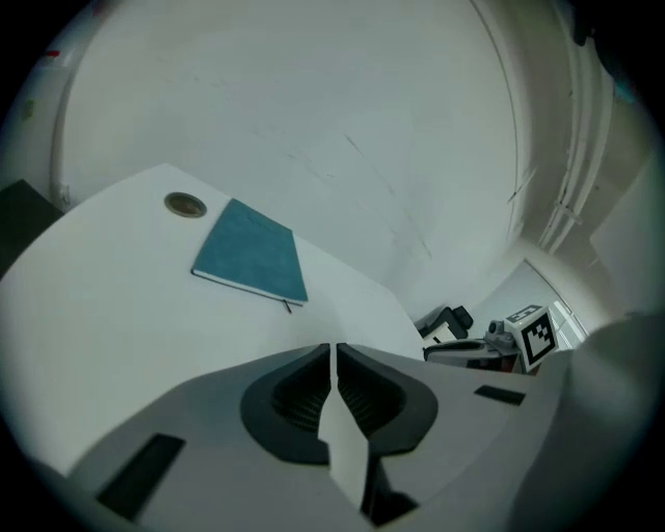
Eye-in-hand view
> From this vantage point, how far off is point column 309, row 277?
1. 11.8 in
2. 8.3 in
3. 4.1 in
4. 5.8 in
1
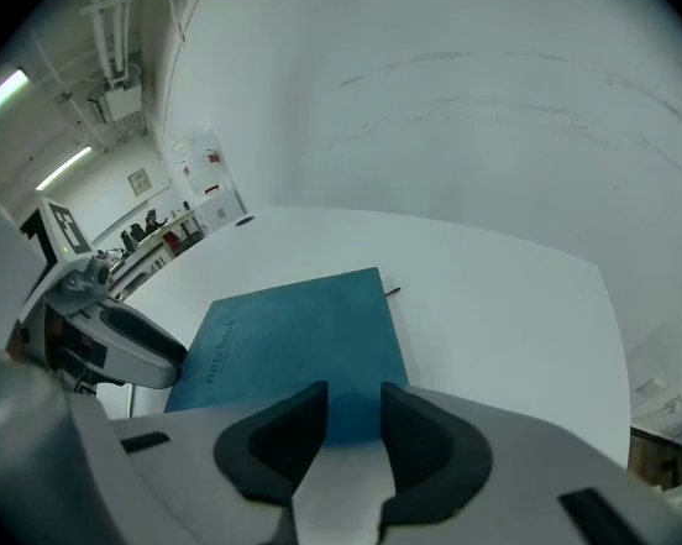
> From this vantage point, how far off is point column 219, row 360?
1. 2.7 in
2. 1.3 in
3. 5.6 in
3
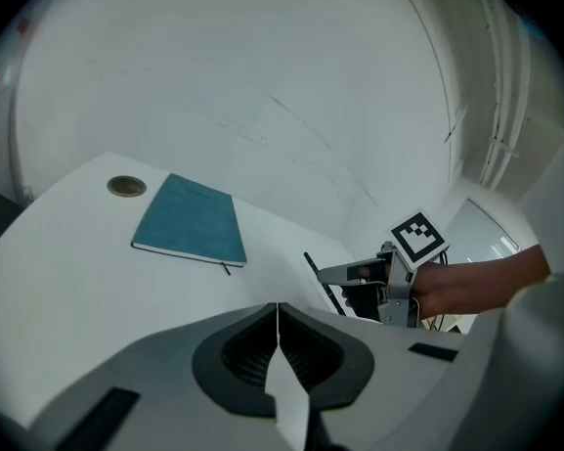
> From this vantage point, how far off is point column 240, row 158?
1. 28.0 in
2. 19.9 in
2
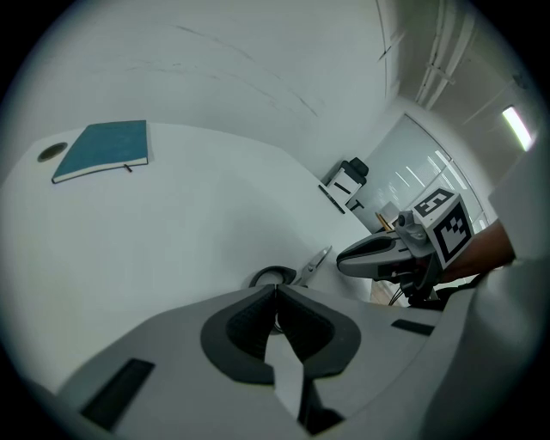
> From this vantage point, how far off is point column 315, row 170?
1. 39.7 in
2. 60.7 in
2
